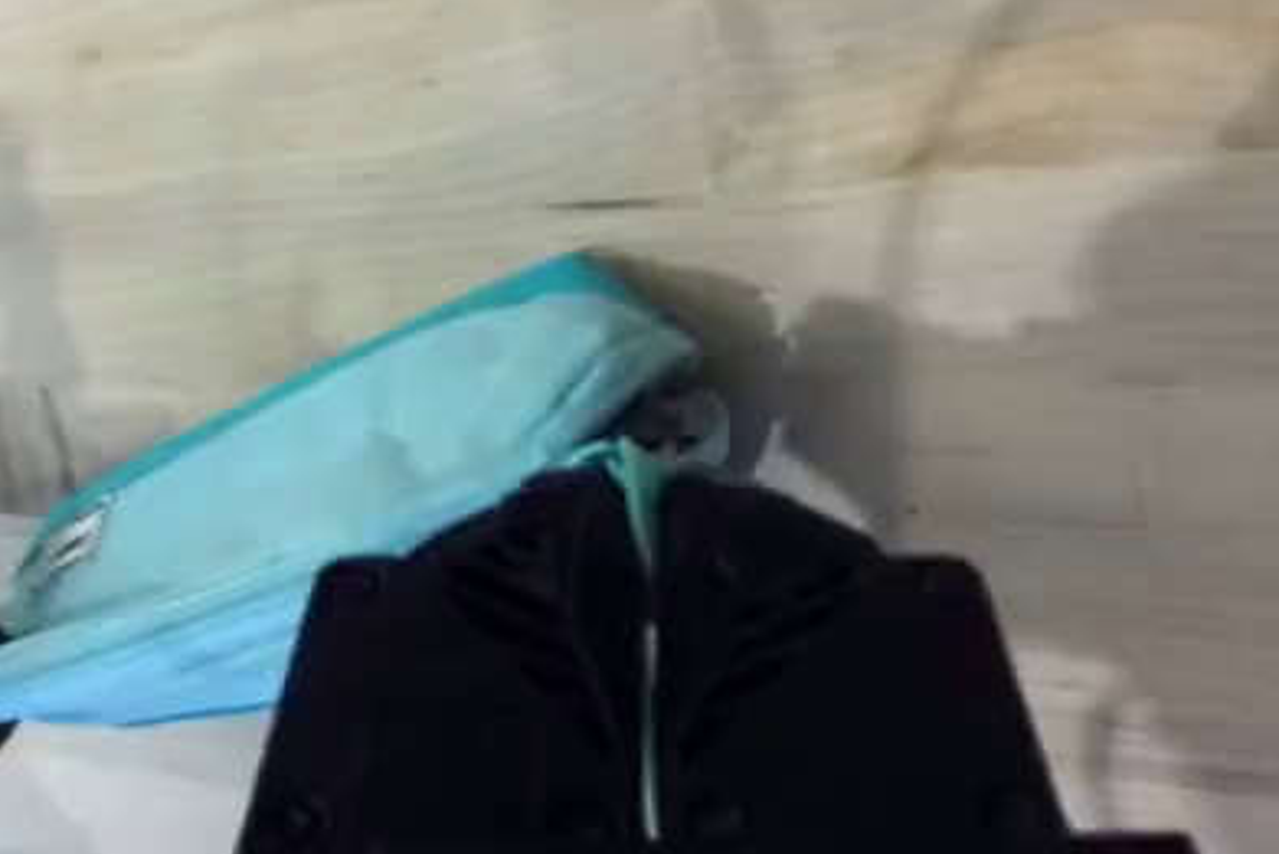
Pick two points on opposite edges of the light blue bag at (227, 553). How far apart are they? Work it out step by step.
True size ≈ 16.9 cm
Edges: (17, 719), (593, 266)
Size in pixels = √((593 - 17)² + (719 - 266)²) = 733 px
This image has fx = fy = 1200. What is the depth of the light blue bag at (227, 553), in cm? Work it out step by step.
Distance from the camera = focal length · true size / size in pixels = 1200 · 16.9 / 733 = 27.7 cm
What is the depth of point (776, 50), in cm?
26.7
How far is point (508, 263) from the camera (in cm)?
30.8
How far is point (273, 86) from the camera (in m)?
0.329
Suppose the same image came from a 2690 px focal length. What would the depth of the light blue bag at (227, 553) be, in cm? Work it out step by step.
Distance from the camera = focal length · true size / size in pixels = 2690 · 16.9 / 733 = 62.0 cm
